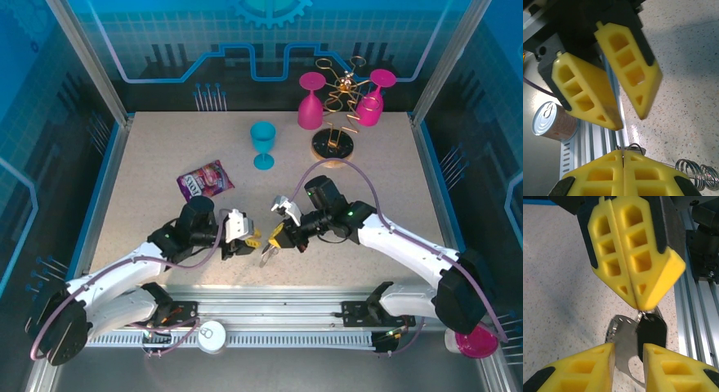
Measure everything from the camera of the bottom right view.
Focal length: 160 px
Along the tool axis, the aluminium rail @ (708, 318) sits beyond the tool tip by 17.1 cm.
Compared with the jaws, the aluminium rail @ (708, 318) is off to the right.
